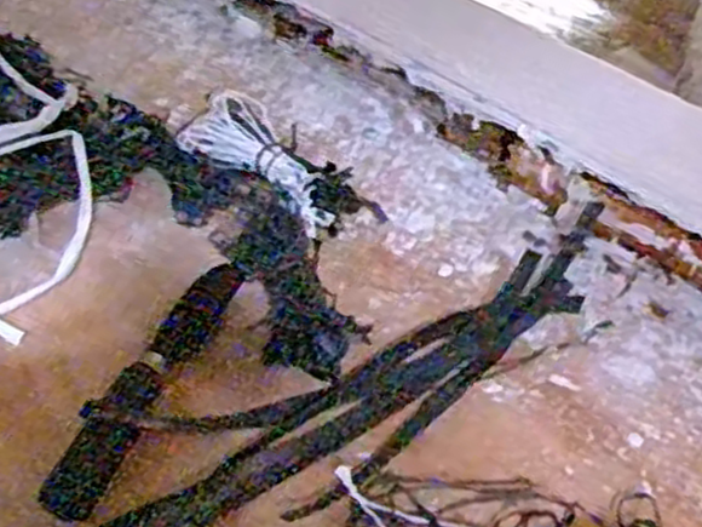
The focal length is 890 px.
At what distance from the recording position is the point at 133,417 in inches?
19.68

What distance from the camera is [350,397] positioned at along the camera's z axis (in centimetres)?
53.5

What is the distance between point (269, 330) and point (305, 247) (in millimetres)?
61

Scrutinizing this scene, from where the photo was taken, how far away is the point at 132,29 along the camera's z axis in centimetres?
84.6

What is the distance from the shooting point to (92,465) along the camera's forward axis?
47.5 centimetres

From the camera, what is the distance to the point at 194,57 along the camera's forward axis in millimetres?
822

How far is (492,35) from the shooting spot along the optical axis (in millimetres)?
794

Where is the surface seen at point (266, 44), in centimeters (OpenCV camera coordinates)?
(-8.0, -20.8, 84.2)

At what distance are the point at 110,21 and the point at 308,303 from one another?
1.435 feet

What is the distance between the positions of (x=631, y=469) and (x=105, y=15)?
629mm

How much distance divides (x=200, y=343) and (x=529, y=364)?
20.6 cm

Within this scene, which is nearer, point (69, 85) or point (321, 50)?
point (69, 85)

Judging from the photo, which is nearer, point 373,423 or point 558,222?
point 373,423

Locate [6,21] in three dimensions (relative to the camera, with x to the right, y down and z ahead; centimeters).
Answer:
(-31.5, -22.1, 80.8)

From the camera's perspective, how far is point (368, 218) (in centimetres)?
66.0

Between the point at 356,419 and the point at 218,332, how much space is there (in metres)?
0.105

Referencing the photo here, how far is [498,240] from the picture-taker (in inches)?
25.59

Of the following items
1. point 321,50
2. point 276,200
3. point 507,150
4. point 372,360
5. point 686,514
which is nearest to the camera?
point 686,514

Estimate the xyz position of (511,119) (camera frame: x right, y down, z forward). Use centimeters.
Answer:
(12.0, -10.8, 66.8)

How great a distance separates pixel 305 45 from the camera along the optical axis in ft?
2.751

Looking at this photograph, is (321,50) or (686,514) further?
(321,50)

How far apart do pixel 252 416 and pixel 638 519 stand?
0.716ft

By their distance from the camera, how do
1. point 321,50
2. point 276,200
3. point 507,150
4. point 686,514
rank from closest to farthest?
point 686,514 → point 276,200 → point 507,150 → point 321,50
